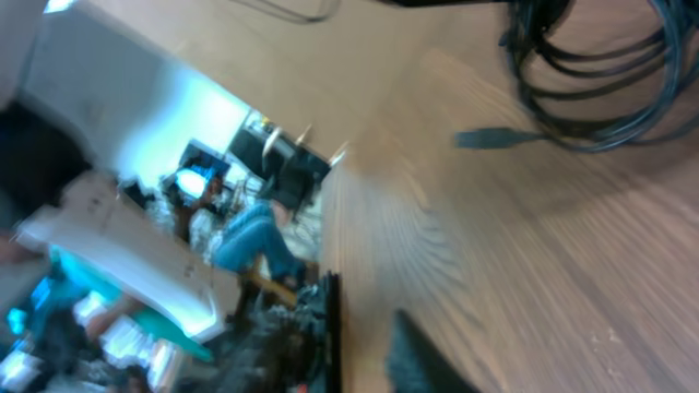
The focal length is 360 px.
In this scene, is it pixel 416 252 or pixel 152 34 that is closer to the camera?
pixel 416 252

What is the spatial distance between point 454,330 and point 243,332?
0.735ft

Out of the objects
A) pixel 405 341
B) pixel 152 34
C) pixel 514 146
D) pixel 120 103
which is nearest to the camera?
pixel 405 341

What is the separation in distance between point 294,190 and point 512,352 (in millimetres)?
3480

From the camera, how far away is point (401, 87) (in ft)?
2.597

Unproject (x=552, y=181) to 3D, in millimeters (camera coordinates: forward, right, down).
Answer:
(318, 185, -12)

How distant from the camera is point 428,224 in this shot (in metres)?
0.444

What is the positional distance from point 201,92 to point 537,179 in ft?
12.149

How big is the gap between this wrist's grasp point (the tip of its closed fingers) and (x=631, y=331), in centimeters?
21.4

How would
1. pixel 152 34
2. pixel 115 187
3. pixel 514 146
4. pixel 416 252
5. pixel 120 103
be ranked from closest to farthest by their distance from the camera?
pixel 115 187 → pixel 514 146 → pixel 416 252 → pixel 152 34 → pixel 120 103

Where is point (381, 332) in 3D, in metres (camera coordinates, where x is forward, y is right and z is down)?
(0.414, 0.041, 0.161)

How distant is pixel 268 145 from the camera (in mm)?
3591

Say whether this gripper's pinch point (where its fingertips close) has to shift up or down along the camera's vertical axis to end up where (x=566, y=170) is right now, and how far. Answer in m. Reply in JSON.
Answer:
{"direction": "up", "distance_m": 0.056}

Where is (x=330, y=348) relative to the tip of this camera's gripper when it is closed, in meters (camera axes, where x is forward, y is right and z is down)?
(0.353, -0.021, 0.160)

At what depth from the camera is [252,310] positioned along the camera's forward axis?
403 millimetres

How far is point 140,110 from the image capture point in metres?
3.512

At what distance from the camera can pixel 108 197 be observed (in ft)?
1.074

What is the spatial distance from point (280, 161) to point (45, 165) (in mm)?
3366

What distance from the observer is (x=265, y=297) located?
1.425 feet

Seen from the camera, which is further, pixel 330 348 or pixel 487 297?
pixel 330 348

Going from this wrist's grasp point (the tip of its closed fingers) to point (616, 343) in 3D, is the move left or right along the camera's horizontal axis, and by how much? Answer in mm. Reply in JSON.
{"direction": "right", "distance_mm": 166}

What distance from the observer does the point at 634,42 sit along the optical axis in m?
0.320

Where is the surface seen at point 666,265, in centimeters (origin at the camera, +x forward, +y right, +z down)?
(21.5, 19.6, 4.3)

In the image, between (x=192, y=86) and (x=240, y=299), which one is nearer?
(x=240, y=299)

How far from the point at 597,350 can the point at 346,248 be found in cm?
42.1

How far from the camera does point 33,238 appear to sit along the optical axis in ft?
0.974

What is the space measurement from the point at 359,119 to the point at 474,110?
42.5cm
